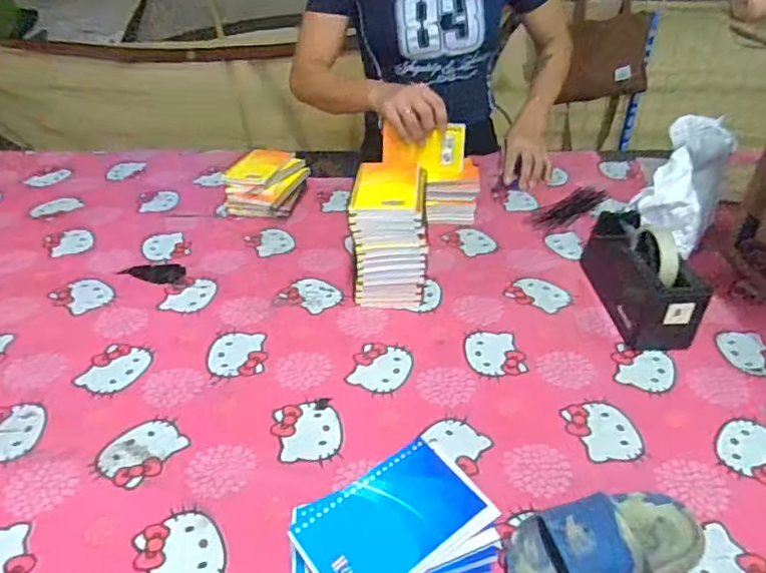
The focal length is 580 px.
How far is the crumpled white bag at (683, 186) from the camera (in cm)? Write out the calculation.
Endpoints: (723, 117), (663, 228)
Real size ≈ 18.9 cm
Size in pixels = √((723 − 663)² + (228 − 117)²) = 126 px
Distance from the camera = focal length × real size / size in pixels = 580 × 18.9 / 126 = 87.0 cm
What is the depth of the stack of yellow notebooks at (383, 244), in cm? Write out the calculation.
Endpoints: (383, 163), (390, 309)
Real size ≈ 20.0 cm
Size in pixels = √((390 − 383)² + (309 − 163)²) = 146 px
Distance from the camera = focal length × real size / size in pixels = 580 × 20.0 / 146 = 79.5 cm
